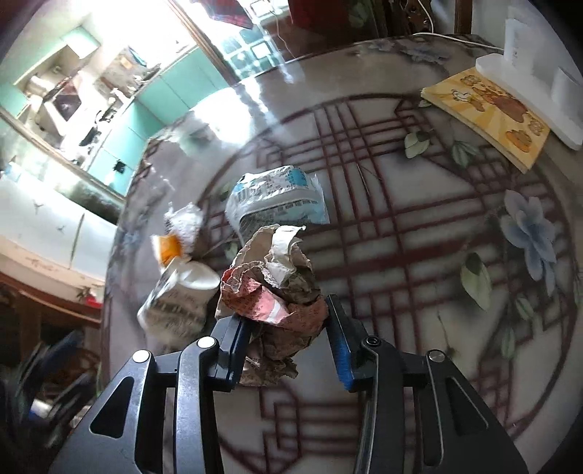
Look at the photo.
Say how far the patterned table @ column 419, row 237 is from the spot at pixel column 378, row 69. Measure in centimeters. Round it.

approximately 27 cm

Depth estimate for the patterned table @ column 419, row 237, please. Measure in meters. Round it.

approximately 0.15 m

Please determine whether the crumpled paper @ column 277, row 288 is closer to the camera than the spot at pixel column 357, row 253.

yes

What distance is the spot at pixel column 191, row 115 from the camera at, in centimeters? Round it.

approximately 41 cm

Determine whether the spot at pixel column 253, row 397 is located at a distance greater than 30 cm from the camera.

no

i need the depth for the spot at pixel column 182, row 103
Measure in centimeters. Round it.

approximately 201 cm

